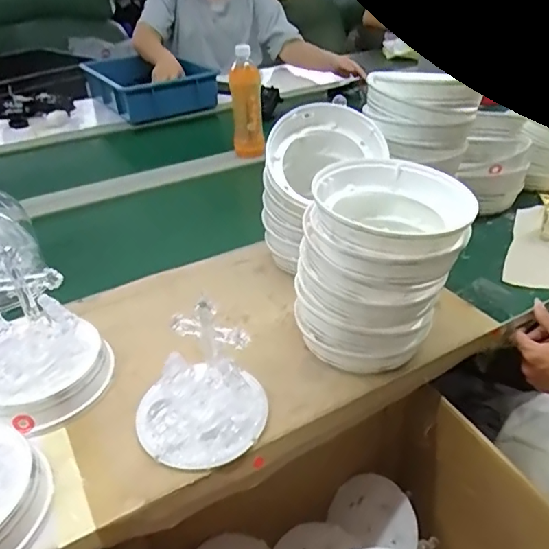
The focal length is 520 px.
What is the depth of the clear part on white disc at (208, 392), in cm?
49.8
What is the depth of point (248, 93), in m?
1.017
